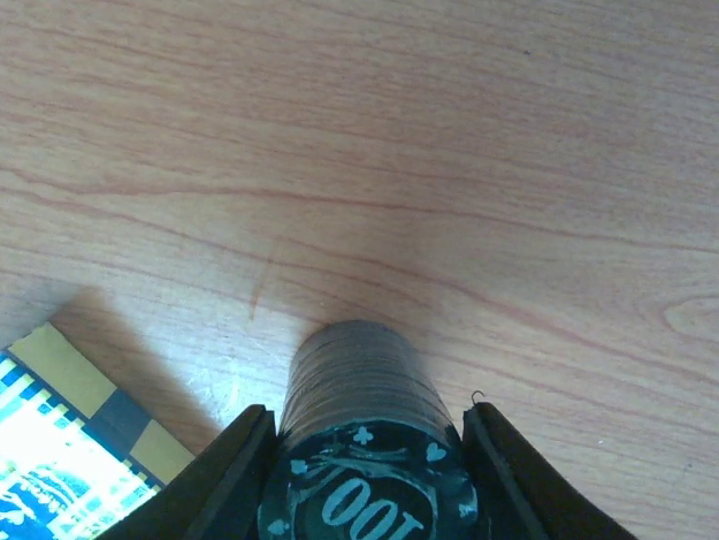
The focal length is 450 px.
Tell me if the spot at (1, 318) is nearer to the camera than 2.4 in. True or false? false
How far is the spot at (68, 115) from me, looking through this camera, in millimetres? Its depth is about 109 mm.
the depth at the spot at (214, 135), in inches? Around 4.4 in.
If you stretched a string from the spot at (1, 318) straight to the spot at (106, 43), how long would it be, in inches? Best guess: 3.0 in.
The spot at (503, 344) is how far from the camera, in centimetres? Somewhere near 13.2 cm.
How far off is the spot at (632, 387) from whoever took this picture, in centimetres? Approximately 13.9 cm.
